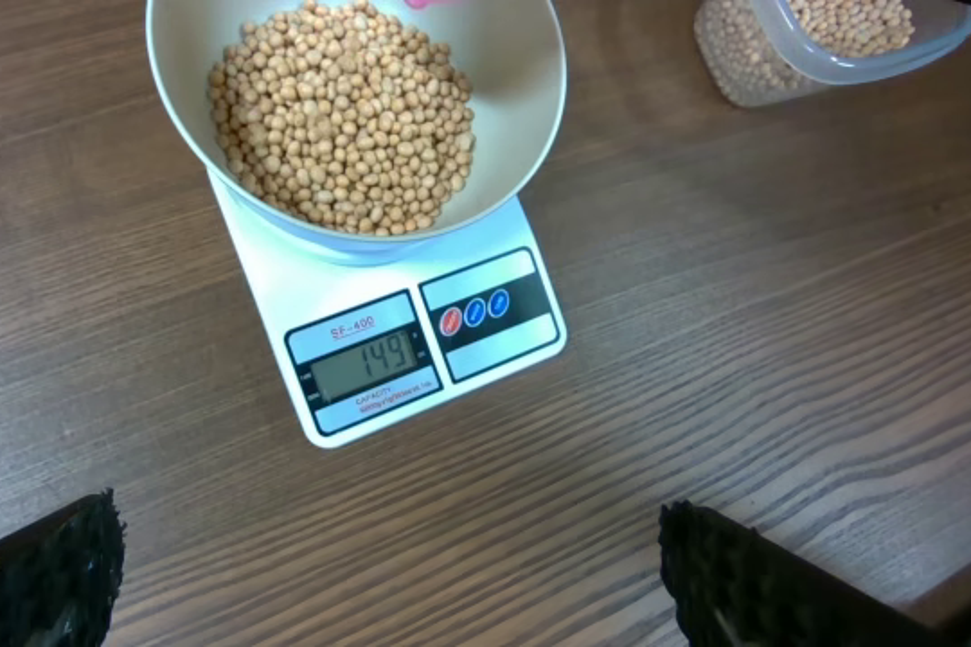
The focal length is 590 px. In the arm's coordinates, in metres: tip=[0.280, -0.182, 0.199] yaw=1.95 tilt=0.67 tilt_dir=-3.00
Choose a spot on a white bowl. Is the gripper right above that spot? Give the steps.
White bowl: at (502, 33)
Going straight down, the gripper lands at: (328, 468)
Offset right in the image ~ 0.072 m
Offset up in the image ~ 0.204 m
Image right, in the arm's axes = (cos(yaw), sin(yaw)) = (cos(1.95), sin(1.95)) = (-0.370, 0.929)
Image up, in the arm's axes = (-sin(yaw), cos(yaw)) = (-0.929, -0.370)
Move = offset right * image right + offset up * image up = 0.072 * (-0.370, 0.929) + 0.204 * (-0.929, -0.370) = (-0.216, -0.009) m
Goal = tip + move = (0.280, -0.182) + (-0.216, -0.009) = (0.064, -0.191) m
Distance to move = sqrt((-0.216)**2 + (-0.009)**2) = 0.216 m
Lined up (within 0.02 m)? 0.216 >= 0.02, so no
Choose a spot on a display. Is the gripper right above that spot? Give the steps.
Display: at (382, 358)
Going straight down, the gripper lands at: (328, 468)
Offset right in the image ~ 0.025 m
Offset up in the image ~ 0.055 m
Image right, in the arm's axes = (cos(yaw), sin(yaw)) = (cos(1.95), sin(1.95)) = (-0.370, 0.929)
Image up, in the arm's axes = (-sin(yaw), cos(yaw)) = (-0.929, -0.370)
Move = offset right * image right + offset up * image up = 0.025 * (-0.370, 0.929) + 0.055 * (-0.929, -0.370) = (-0.060, 0.003) m
Goal = tip + move = (0.280, -0.182) + (-0.060, 0.003) = (0.220, -0.179) m
Distance to move = sqrt((-0.060)**2 + 0.003**2) = 0.060 m
Lined up (within 0.02 m)? 0.060 >= 0.02, so no
